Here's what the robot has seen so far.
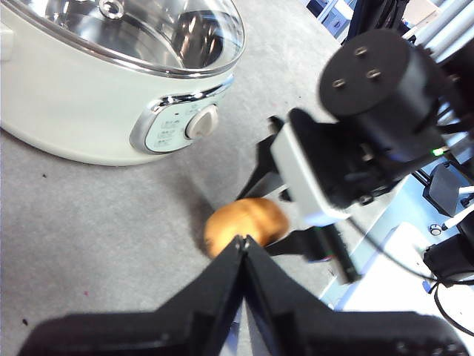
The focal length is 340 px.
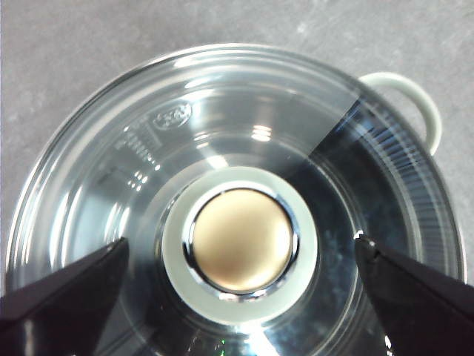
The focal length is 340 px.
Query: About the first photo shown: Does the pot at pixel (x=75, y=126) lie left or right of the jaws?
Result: Left, no doubt.
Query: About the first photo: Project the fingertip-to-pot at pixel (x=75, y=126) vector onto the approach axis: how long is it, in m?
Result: Roughly 0.150 m.
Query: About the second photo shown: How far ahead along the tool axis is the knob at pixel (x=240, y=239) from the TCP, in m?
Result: 0.008 m in the pointing direction.
